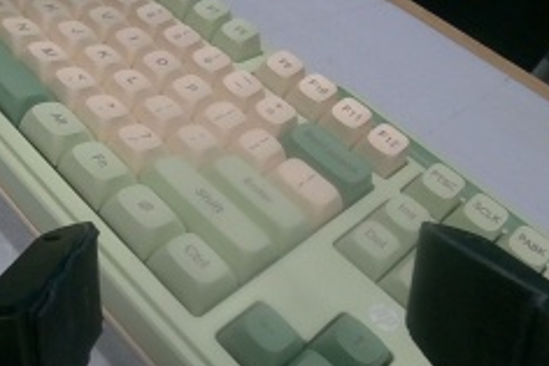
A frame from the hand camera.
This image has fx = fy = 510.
Can you estimate how far the Ctrl key at 187,264 is from the keyboard at 152,127? I get 6.5 cm.
the depth at the Ctrl key at 187,264? 14.6 cm.
Guess how far the keyboard at 152,127 is from the lens. Roughly 18.6 cm from the viewpoint.
